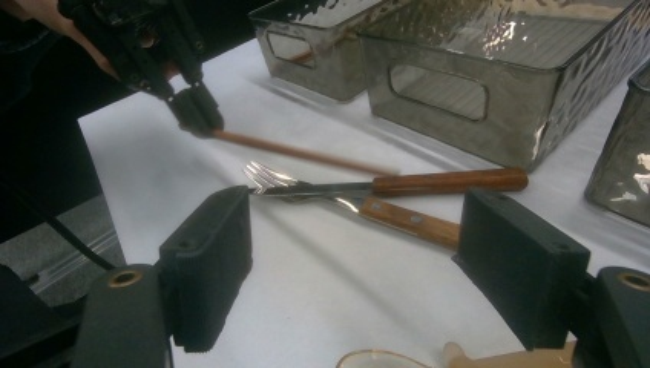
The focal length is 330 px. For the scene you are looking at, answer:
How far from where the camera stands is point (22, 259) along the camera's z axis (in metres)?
1.268

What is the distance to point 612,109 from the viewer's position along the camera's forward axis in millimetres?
251

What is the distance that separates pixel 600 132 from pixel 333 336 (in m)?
0.234

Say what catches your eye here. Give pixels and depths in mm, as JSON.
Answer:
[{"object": "stick", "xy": [299, 152], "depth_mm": 296}]

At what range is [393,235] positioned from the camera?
21.4 centimetres

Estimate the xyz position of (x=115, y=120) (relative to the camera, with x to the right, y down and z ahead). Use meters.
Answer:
(-0.272, -0.083, 0.432)

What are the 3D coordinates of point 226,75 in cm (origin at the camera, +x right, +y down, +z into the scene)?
(-13.6, -14.9, 45.9)

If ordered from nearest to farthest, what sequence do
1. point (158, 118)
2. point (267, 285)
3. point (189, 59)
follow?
point (267, 285), point (189, 59), point (158, 118)

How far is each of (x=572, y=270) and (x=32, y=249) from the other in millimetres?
1732

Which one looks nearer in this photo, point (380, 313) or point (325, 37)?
point (380, 313)

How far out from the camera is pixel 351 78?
1.076 feet

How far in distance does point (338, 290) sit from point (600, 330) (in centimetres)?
14.4

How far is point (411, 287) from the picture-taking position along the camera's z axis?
0.186m

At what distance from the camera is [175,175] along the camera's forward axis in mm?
315

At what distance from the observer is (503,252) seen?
0.081 meters

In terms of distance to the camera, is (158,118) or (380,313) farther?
(158,118)

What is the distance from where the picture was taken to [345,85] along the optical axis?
1.077 feet

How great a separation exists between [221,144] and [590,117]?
0.317 metres
